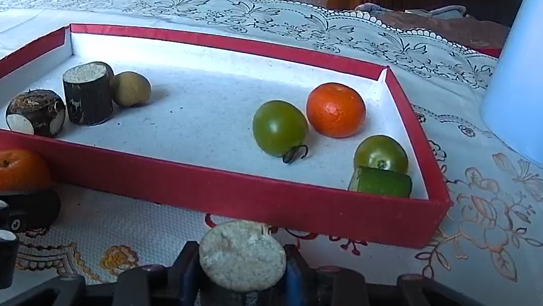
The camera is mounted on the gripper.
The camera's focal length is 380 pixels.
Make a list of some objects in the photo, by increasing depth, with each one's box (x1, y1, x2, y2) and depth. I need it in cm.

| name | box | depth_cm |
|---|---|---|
| green tomato | [354, 135, 409, 173] | 20.8 |
| green tomato | [253, 100, 309, 157] | 22.3 |

